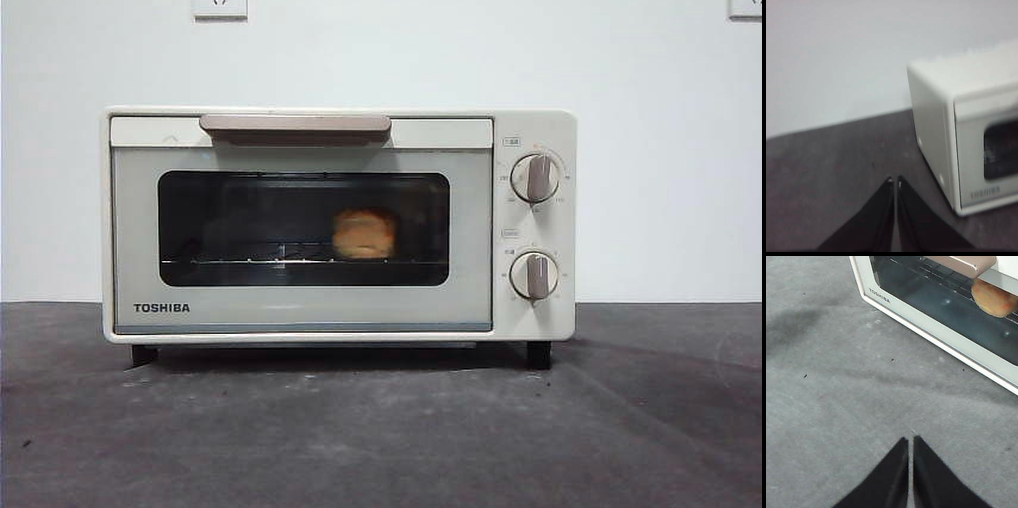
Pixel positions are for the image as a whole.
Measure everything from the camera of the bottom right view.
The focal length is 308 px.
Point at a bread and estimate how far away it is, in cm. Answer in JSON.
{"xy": [993, 299], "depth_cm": 30.3}
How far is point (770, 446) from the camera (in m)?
0.378
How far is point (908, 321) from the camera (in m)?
0.436
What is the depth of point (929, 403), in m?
0.393
